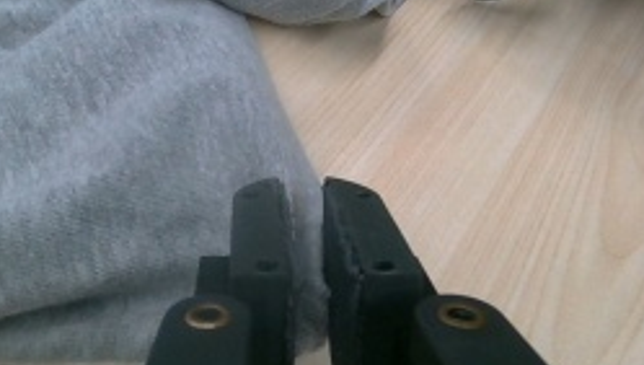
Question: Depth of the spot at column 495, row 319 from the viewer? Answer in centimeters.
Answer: 7 cm

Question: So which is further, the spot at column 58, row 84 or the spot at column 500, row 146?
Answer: the spot at column 500, row 146

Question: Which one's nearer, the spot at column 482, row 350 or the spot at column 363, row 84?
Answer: the spot at column 482, row 350

